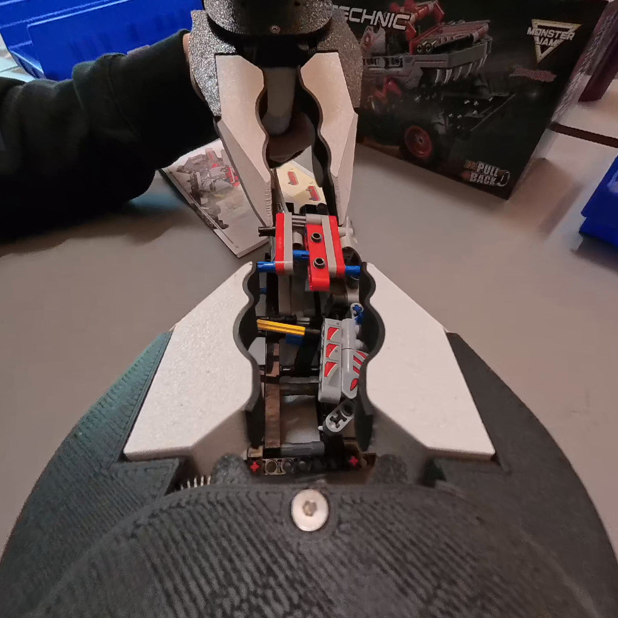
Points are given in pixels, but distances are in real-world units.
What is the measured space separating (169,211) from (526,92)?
32.7 cm

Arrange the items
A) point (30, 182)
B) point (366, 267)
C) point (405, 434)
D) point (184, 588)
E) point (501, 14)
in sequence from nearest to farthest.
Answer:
point (184, 588)
point (405, 434)
point (366, 267)
point (501, 14)
point (30, 182)

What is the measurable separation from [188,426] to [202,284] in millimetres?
209

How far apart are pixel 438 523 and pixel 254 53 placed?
0.724 ft

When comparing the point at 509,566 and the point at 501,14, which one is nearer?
the point at 509,566

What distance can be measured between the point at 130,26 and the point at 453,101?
51.8 centimetres

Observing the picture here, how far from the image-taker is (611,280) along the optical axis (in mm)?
232

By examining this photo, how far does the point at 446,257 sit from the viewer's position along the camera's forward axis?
0.844 feet

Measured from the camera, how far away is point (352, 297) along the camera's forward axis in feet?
0.51

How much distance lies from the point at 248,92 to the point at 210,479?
179mm

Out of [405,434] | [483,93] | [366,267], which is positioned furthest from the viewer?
[483,93]

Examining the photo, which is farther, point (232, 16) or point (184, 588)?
point (232, 16)

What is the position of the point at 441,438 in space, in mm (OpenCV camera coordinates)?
(27, 26, 66)

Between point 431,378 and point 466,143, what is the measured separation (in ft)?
0.94

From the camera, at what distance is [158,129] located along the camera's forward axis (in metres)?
0.26

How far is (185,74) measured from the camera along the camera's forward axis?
0.23m

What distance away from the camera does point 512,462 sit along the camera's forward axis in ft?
0.20

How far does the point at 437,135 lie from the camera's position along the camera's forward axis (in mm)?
291

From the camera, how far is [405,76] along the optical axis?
0.28m

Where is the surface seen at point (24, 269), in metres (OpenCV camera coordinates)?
(-0.262, -0.037, 0.288)

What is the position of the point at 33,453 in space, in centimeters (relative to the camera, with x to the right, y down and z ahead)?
(-16.9, 8.7, 19.7)

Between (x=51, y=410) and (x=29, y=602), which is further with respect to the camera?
(x=51, y=410)

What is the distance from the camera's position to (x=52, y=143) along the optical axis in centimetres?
25.8
